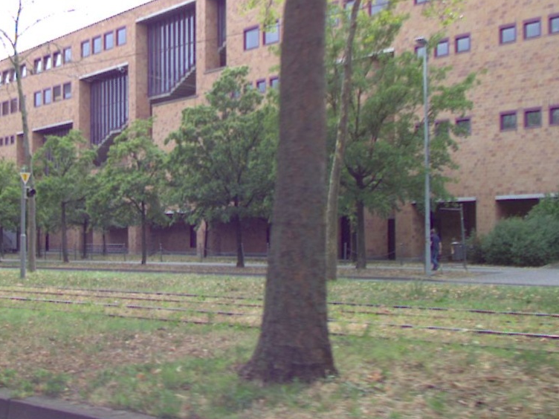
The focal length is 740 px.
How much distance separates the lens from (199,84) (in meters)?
56.4

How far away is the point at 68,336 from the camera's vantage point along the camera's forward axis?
891 cm

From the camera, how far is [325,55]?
19.7 ft

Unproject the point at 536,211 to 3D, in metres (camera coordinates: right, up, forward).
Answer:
(11.77, -0.12, 38.58)

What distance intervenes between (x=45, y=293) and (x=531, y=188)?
29122mm

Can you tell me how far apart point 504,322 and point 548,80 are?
100 feet

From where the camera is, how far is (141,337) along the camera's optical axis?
29.0ft

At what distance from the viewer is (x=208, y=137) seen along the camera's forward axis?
32.7 metres

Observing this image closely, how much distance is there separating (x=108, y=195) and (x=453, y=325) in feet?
85.1

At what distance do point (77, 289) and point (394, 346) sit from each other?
516 inches

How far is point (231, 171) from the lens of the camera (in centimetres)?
3723

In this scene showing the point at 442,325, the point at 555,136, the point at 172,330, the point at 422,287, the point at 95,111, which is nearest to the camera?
the point at 172,330

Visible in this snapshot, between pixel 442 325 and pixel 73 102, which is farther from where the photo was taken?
pixel 73 102

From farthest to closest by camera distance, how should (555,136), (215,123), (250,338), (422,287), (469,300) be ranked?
(555,136) > (215,123) > (422,287) > (469,300) > (250,338)

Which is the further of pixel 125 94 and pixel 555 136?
pixel 125 94

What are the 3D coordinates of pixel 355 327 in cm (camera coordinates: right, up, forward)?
(104, -166, 1118)

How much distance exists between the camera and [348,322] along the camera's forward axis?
39.8 ft

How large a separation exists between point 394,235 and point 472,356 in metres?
42.5

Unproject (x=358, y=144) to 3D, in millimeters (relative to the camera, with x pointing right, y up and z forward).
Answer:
(3084, 2614, 32136)

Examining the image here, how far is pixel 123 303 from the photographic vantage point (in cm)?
1531

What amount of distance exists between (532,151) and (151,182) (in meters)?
19.2

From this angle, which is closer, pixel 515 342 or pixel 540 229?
pixel 515 342

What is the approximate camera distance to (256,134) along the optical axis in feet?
111
